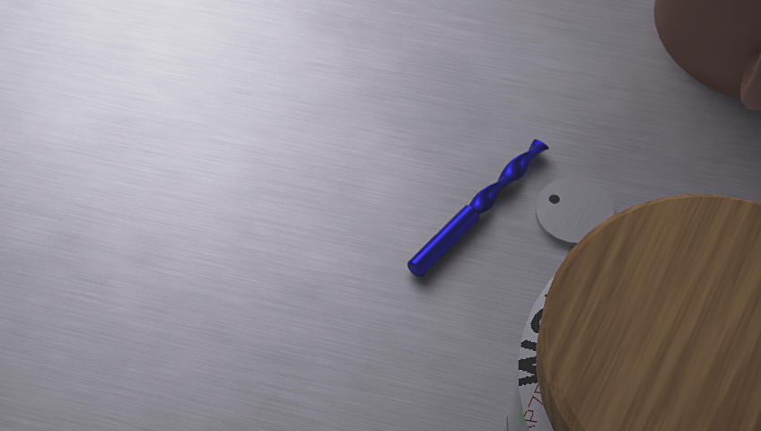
> Find the distance between the key seen at 572,209 and the camera. Answer in inches.
Around 16.7 in.
> Which is at less depth: the spot at 747,264 or the spot at 68,127?
The spot at 747,264 is closer to the camera.
> What is the depth value of the spot at 756,301? Answer in inches.
Roughly 10.4 in from the viewpoint.
> how far away is the spot at 107,230 from the camera in this shot
Answer in inches.
Its depth is about 16.8 in.
> camera to the spot at 612,357 distance pls
Answer in inches.
10.1 in.
> The spot at 457,372 is how far from the camera? Answer in inches.
Somewhere near 15.6 in.
